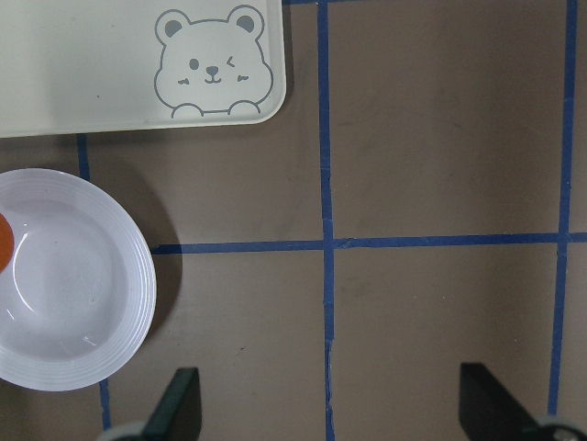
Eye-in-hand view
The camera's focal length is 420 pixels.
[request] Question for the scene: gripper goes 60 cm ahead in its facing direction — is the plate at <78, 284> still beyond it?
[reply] no
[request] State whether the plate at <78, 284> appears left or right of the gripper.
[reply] left
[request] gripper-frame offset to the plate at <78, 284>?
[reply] 23.7 cm left, 3.3 cm down, 27.7 cm forward
